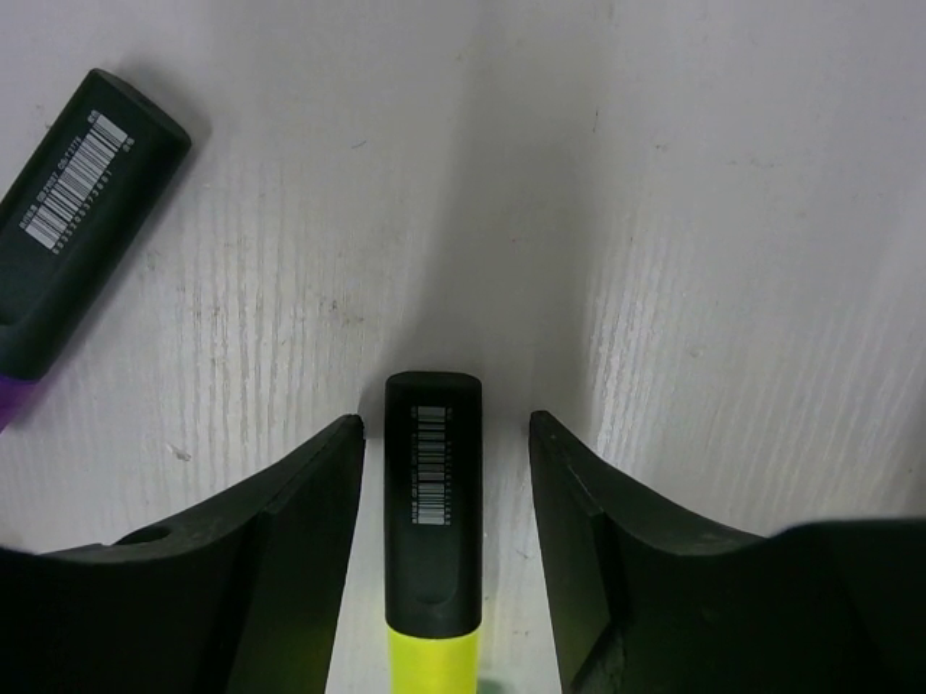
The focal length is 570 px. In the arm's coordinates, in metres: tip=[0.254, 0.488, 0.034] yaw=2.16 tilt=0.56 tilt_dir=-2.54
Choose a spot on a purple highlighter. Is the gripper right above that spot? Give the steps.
Purple highlighter: pixel (80, 203)
Where the gripper would land: (445, 424)
Gap right in the image: about -0.078 m
Gap up in the image: about 0.058 m
Image right, in the arm's axes = (cos(yaw), sin(yaw)) = (cos(2.16), sin(2.16)) = (-0.556, 0.831)
Image up, in the arm's axes = (-sin(yaw), cos(yaw)) = (-0.831, -0.556)
Move = gap right * image right + gap up * image up = -0.078 * (-0.556, 0.831) + 0.058 * (-0.831, -0.556) = (-0.005, -0.097) m
New position = tip + move = (0.254, 0.488) + (-0.005, -0.097) = (0.249, 0.391) m
Length of the move = sqrt((-0.005)^2 + (-0.097)^2) = 0.097 m
Lined up (within 0.02 m)? 0.097 >= 0.02, so no
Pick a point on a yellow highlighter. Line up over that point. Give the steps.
Yellow highlighter: pixel (431, 535)
Where the gripper would land: (445, 424)
Gap right in the image: about -0.003 m
Gap up in the image: about -0.027 m
Image right, in the arm's axes = (cos(yaw), sin(yaw)) = (cos(2.16), sin(2.16)) = (-0.556, 0.831)
Image up, in the arm's axes = (-sin(yaw), cos(yaw)) = (-0.831, -0.556)
Move = gap right * image right + gap up * image up = -0.003 * (-0.556, 0.831) + (-0.027) * (-0.831, -0.556) = (0.024, 0.013) m
New position = tip + move = (0.254, 0.488) + (0.024, 0.013) = (0.278, 0.501) m
Length of the move = sqrt(0.024^2 + 0.013^2) = 0.027 m
Lined up already (within 0.02 m)? 0.027 >= 0.02, so no
